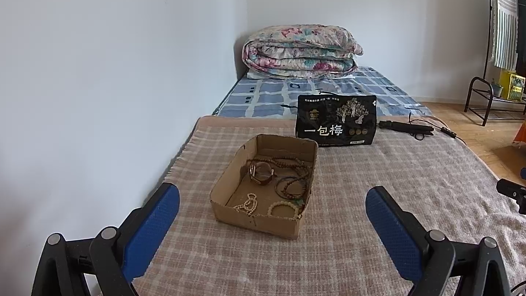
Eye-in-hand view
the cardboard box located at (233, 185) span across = 188 millimetres
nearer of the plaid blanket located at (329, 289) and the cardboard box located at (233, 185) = the plaid blanket
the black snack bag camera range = 609 millimetres
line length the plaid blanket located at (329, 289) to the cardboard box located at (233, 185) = 290 millimetres
